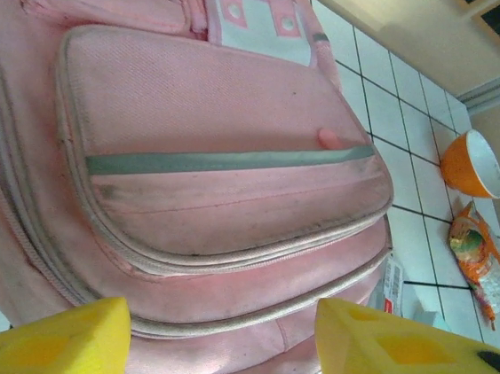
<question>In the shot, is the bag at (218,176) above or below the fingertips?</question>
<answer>The bag at (218,176) appears above the fingertips in the shot.</answer>
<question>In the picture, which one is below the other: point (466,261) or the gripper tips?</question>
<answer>The gripper tips appear below point (466,261) in the picture.</answer>
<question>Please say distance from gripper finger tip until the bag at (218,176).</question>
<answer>Looks like 9.9 centimeters.</answer>
